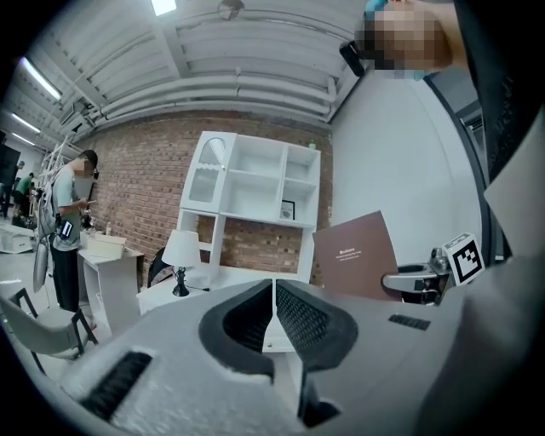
If you stretched a string from the point at [166, 196] straight to the point at [249, 177], how long would it be?
A) 144.0 centimeters
B) 92.5 centimeters
B

Checking: how far is the point at [286, 235] from my camera right now?
A) 119.7 centimeters
B) 439.6 centimeters
C) 229.4 centimeters
A

Is the gap between the camera and the point at [217, 156] smaller than 60 centimeters?
A) Yes
B) No
B

Is the point at [315, 114] nearer than 87 centimeters to the camera or not?
A) No
B) Yes
A

